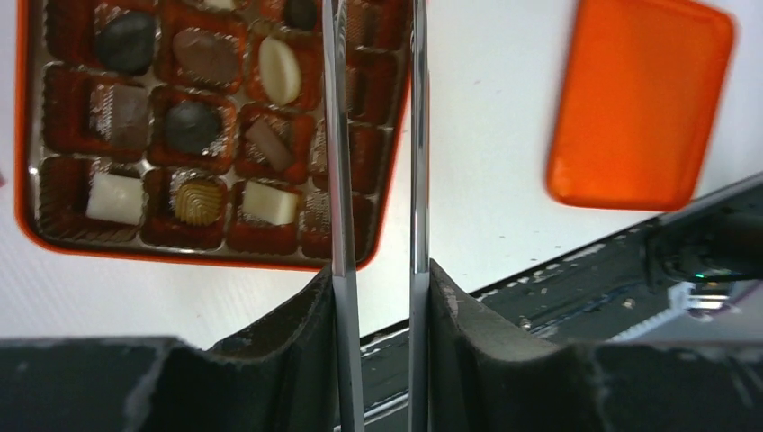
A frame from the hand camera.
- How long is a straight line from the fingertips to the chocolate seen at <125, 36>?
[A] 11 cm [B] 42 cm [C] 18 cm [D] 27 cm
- [C]
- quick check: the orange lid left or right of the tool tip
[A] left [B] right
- [B]
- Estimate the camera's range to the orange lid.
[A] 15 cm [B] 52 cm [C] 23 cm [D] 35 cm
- [D]
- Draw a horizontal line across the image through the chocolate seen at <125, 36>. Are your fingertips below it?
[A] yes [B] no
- [A]
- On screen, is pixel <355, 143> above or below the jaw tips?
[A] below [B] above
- [B]
